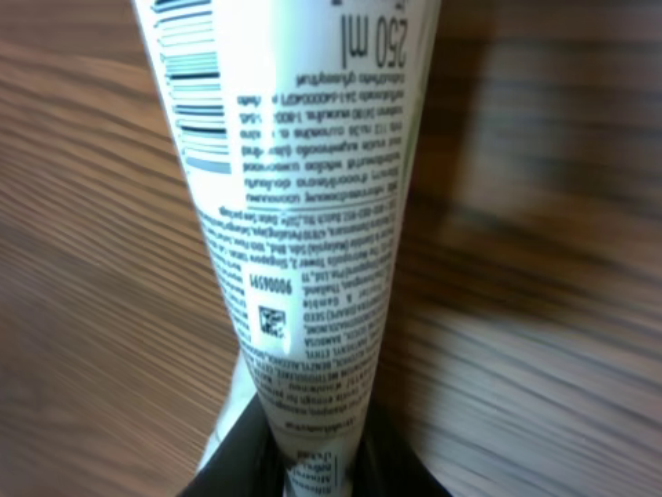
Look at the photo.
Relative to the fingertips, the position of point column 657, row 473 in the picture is lower.
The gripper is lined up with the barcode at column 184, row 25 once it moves 1.8 centimetres left and 7.3 centimetres up.
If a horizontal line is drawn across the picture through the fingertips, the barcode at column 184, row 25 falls above it.
